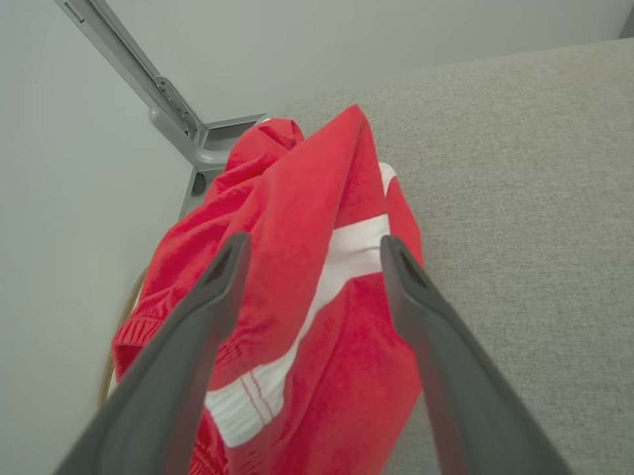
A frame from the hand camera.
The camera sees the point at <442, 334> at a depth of 7 cm.
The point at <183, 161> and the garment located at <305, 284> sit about 73 cm from each other.
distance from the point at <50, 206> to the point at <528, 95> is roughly 60 cm
